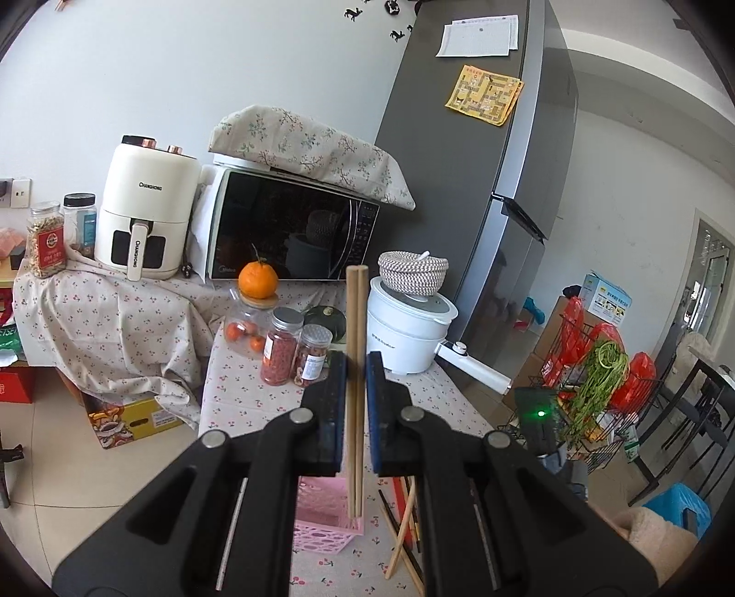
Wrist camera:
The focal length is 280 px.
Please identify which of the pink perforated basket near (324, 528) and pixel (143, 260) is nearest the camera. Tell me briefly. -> It looks like the pink perforated basket near (324, 528) is nearer.
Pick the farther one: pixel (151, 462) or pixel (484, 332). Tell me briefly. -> Farther: pixel (484, 332)
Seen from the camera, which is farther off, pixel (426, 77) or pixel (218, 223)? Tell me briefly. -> That's pixel (426, 77).
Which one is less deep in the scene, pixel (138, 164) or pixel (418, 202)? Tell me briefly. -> Pixel (138, 164), I think.
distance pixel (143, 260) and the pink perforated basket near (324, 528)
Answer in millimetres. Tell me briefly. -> That's roughly 543mm.
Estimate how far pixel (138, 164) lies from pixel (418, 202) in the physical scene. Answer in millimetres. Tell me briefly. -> About 824mm.
